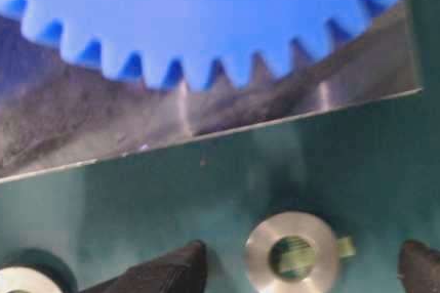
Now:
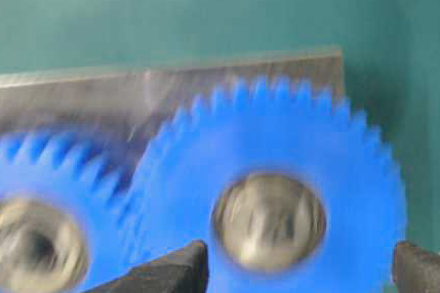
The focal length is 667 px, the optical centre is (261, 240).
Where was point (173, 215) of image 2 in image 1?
out of view
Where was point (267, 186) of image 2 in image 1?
out of view
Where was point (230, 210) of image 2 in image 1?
out of view
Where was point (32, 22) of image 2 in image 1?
out of view
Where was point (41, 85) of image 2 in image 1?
out of view
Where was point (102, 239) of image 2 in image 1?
out of view
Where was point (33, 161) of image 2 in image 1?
out of view
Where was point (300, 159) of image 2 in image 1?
out of view
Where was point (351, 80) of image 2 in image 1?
out of view
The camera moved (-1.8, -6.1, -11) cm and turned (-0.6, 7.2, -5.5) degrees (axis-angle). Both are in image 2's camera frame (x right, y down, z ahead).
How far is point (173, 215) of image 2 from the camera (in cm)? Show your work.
Match in image 1: out of view, so can't triangulate
Depth ≈ 18.6 cm
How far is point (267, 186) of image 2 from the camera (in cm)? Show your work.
Match in image 1: out of view, so can't triangulate
Depth ≈ 18.7 cm
